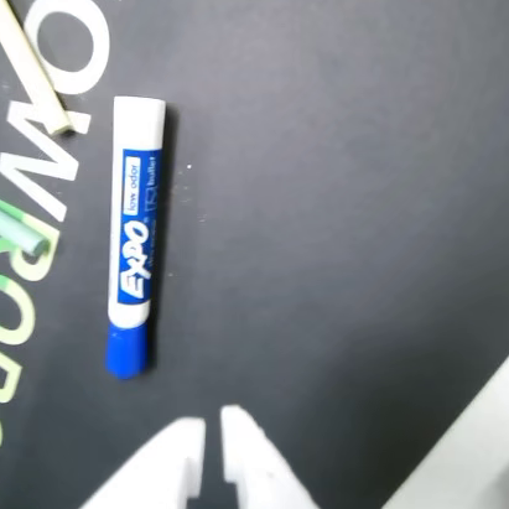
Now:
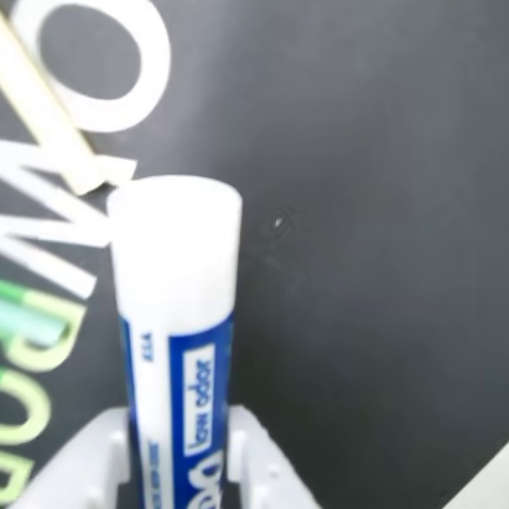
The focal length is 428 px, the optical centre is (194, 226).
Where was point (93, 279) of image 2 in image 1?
[65, 207]
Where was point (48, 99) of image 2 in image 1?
[36, 70]
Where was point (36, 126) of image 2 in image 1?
[30, 90]
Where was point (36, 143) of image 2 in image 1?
[31, 102]
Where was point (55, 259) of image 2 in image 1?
[42, 189]
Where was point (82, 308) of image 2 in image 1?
[57, 231]
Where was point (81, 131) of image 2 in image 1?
[57, 93]
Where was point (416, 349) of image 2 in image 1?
[319, 304]
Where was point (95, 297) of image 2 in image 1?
[66, 223]
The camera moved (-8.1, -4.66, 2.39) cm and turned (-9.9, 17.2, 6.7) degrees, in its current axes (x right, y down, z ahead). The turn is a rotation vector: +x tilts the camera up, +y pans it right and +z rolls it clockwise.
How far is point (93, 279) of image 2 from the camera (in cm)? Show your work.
Same point in image 1: (65, 207)
Lens distortion: small
Corrected for the turn = (65, 207) rotated by (9.9, -17.2, -6.7) degrees = (-106, 149)
Shift in x = -106 − 93 = -199 px
Pixels from centre = -106 − 194 = -300 px
Depth = (focal length × move right − pixels from centre × move ahead) ÷ shift = (428 × (-8.1) − (-300) × 2.39) ÷ (-199) = (-3466.8 − (-717)) ÷ (-199) = -2749.8 ÷ (-199) = 13.8 cm
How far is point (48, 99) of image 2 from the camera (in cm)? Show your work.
Same point in image 1: (36, 70)
Lens distortion: small
Corrected for the turn = (36, 70) rotated by (9.9, -17.2, -6.7) degrees = (-188, -28)
Shift in x = -188 − 48 = -236 px
Pixels from centre = -188 − 194 = -382 px
Depth = (focal length × move right − pixels from centre × move ahead) ÷ shift = (428 × (-8.1) − (-382) × 2.39) ÷ (-236) = (-3466.8 − (-912.98)) ÷ (-236) = -2553.82 ÷ (-236) = 10.8 cm
